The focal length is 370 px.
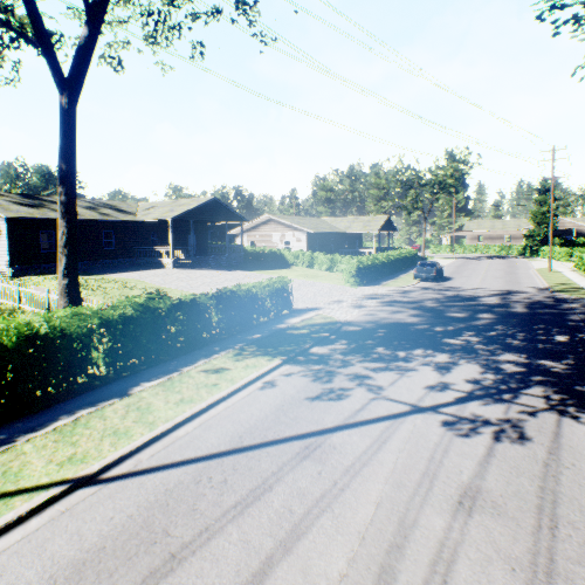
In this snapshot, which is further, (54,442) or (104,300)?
(104,300)

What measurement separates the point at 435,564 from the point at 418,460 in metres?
2.16

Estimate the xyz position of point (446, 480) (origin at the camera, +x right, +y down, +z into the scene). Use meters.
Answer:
(2.50, 3.02, 6.36)

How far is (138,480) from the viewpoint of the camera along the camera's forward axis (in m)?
6.51

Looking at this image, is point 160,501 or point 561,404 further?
point 561,404

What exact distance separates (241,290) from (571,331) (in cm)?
1343

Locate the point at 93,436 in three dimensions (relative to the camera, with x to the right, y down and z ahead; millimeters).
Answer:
(-3954, 2831, 7660)

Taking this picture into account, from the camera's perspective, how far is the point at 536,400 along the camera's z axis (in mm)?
9161

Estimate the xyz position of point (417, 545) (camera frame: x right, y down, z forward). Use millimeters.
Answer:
(1600, 3230, 5096)

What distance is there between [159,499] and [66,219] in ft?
30.1

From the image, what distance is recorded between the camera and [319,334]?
15.1m

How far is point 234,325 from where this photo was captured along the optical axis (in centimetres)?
1549

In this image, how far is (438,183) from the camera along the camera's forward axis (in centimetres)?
5397

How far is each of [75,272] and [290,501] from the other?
32.6 feet

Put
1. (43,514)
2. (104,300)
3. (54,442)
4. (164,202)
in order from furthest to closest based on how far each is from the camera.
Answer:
(164,202) > (104,300) > (54,442) > (43,514)

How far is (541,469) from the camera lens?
6.59 metres

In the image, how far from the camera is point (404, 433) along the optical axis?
25.6 ft

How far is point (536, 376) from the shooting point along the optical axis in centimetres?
1066

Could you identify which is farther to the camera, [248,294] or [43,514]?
[248,294]

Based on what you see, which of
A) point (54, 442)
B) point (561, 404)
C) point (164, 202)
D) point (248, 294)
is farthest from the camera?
point (164, 202)

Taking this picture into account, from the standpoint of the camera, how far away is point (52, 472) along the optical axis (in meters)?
6.57

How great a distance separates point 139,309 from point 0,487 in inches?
230

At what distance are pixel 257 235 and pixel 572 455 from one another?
41.8 metres
